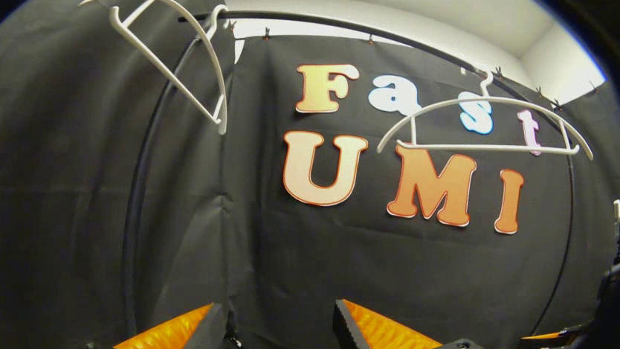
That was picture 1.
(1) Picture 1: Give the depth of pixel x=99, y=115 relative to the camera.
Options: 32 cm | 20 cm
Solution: 32 cm
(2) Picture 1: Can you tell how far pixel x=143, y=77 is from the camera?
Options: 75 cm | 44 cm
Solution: 44 cm
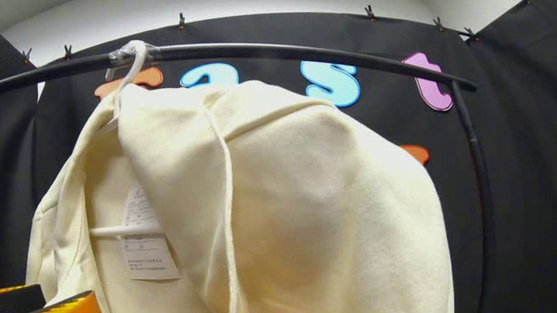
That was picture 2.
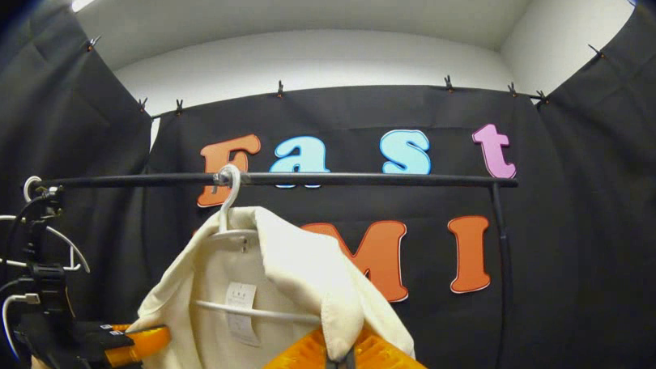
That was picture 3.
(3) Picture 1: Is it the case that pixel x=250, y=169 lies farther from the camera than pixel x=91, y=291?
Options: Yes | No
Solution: Yes
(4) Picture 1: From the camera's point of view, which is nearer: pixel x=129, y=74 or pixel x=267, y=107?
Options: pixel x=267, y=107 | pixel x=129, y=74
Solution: pixel x=129, y=74
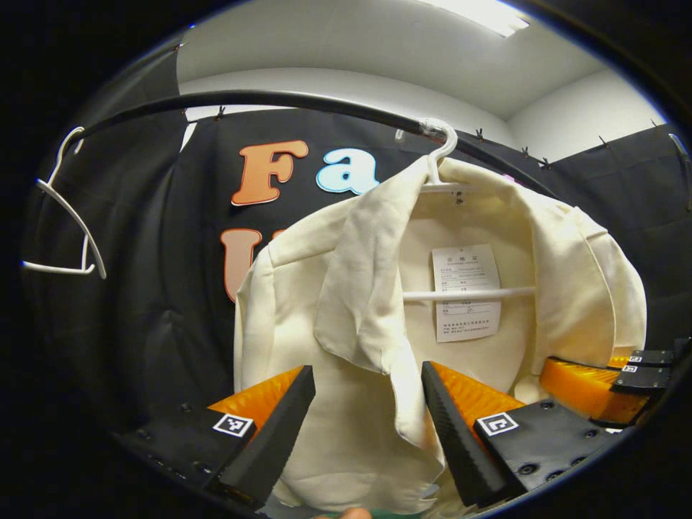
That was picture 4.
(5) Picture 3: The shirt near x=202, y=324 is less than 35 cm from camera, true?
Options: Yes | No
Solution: Yes
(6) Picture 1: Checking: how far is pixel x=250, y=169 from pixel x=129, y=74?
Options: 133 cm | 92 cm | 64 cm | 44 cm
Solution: 64 cm
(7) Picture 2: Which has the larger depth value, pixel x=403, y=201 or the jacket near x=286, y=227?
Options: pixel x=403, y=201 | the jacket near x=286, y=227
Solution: the jacket near x=286, y=227
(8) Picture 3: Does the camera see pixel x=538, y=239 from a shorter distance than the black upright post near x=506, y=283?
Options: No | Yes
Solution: No
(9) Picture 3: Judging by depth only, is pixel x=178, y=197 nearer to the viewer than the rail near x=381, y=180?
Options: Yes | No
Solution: No
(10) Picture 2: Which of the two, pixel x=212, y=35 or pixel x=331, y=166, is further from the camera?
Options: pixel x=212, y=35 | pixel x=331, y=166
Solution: pixel x=212, y=35
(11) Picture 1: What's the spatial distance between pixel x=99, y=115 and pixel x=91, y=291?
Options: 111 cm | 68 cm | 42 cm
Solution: 42 cm
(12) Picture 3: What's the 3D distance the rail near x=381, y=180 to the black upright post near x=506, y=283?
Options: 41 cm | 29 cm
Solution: 29 cm
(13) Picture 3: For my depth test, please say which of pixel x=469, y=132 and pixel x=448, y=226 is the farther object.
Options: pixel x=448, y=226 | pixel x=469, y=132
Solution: pixel x=469, y=132
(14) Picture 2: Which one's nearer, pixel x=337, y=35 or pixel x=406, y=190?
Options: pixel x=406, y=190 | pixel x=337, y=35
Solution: pixel x=406, y=190
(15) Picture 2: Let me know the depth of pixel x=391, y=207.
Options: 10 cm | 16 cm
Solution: 10 cm
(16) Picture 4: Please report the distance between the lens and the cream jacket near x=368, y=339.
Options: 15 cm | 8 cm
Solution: 15 cm
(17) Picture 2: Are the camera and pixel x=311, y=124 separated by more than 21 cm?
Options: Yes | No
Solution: No
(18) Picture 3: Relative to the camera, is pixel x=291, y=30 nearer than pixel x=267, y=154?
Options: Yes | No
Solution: No
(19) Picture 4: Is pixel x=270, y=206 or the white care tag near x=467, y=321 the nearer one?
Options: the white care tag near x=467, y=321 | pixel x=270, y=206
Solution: the white care tag near x=467, y=321
